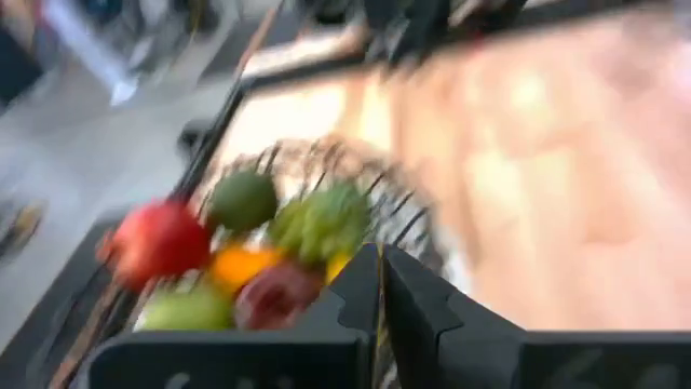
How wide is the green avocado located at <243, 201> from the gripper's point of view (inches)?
It measures about 2.5 in.
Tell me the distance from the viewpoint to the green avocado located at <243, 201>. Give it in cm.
About 32.3 cm.
